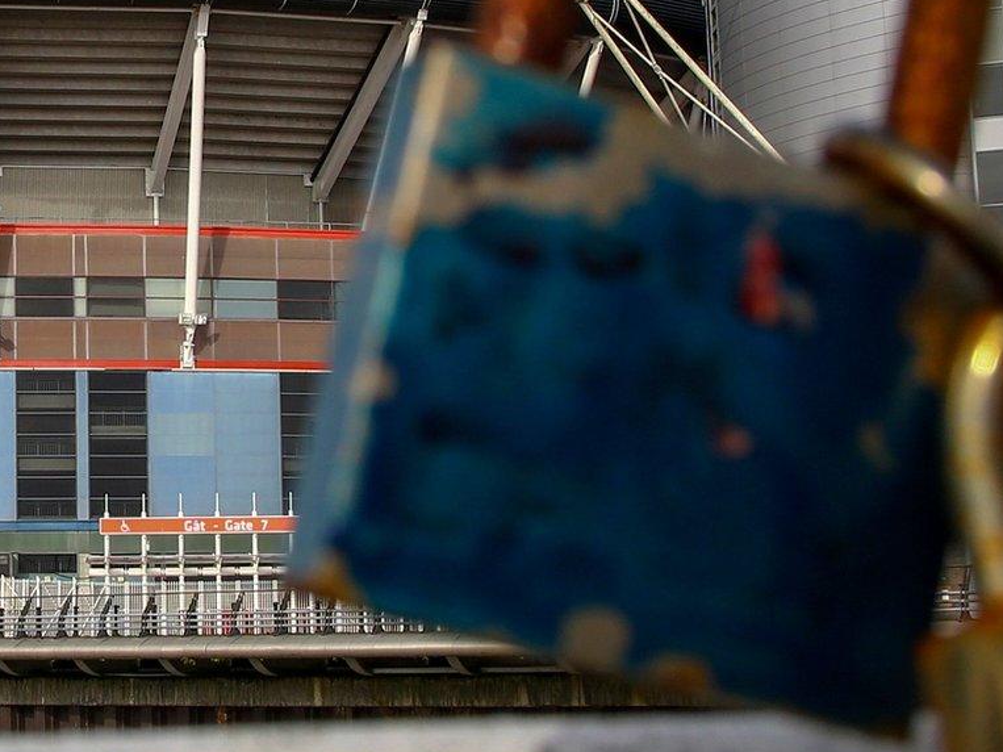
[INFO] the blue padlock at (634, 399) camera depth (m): 0.199
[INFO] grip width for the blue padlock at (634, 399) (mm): 47
